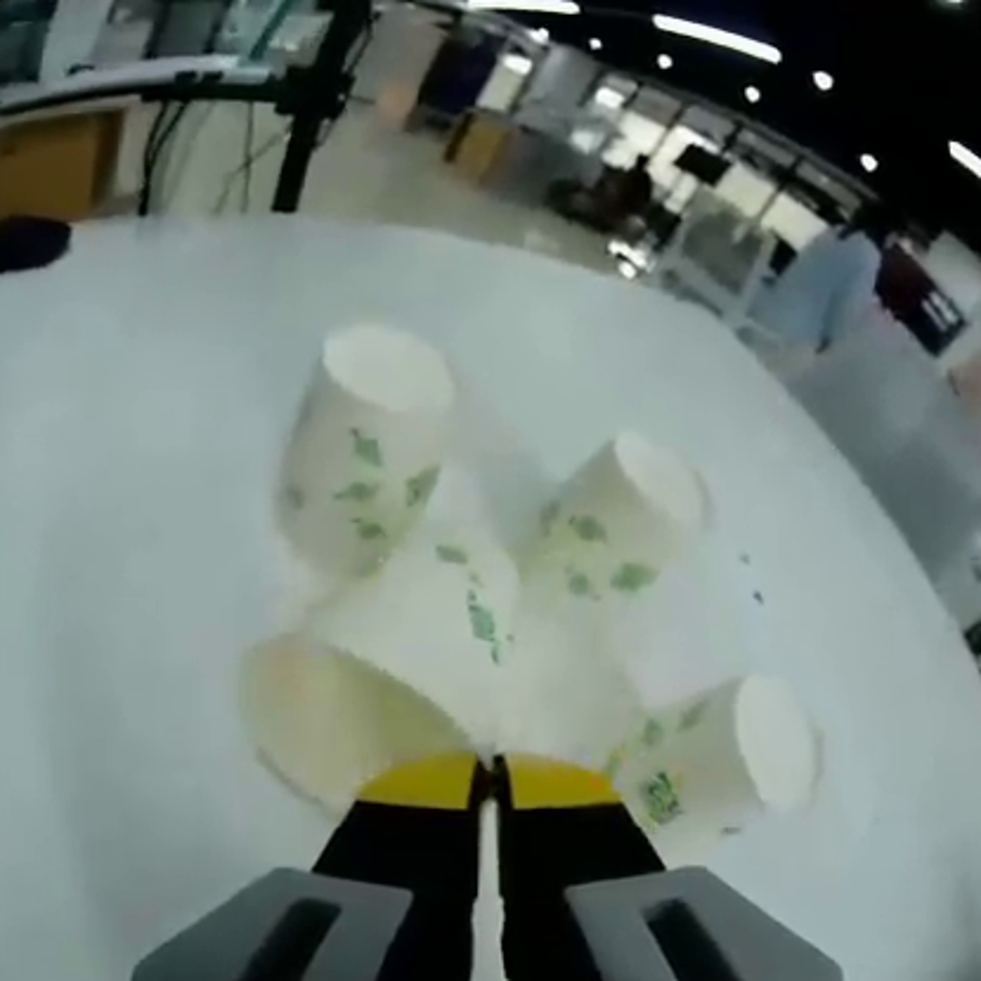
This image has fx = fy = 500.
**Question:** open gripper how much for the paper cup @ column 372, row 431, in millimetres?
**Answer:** 56 millimeters

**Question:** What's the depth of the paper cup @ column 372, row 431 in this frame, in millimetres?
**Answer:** 156 millimeters

